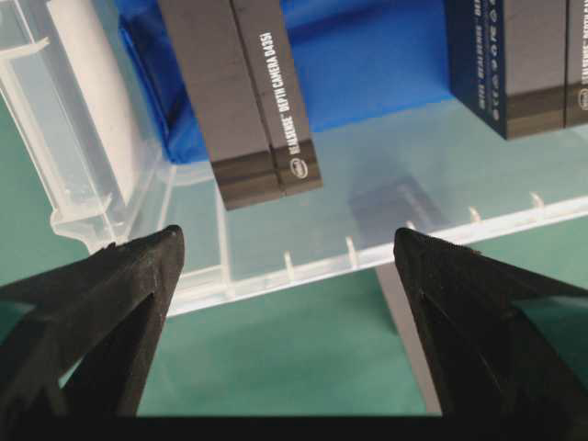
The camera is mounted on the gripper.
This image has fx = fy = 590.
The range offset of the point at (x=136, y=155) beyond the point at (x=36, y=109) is 8.0cm.
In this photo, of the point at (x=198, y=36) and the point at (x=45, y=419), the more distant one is the point at (x=198, y=36).
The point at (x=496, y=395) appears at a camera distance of 12.3cm.
